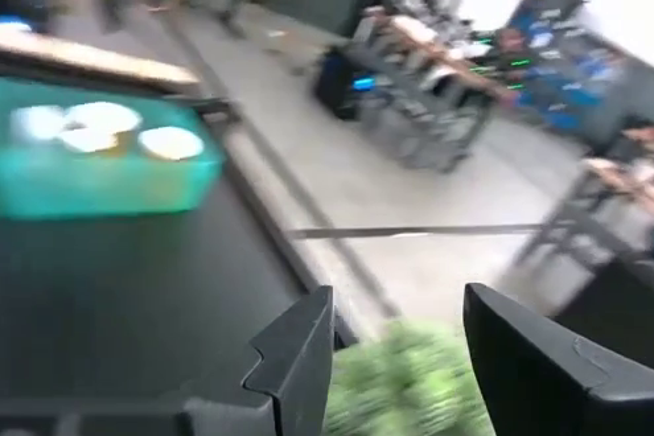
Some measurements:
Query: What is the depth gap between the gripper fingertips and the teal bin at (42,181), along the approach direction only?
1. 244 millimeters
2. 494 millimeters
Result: 1.
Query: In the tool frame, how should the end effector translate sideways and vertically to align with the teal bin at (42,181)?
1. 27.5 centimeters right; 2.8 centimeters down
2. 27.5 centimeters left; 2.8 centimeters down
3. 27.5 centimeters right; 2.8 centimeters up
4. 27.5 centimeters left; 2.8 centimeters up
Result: 2.
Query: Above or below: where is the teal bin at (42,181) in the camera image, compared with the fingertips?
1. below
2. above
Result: 2.
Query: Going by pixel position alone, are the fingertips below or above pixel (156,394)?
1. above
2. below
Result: 1.
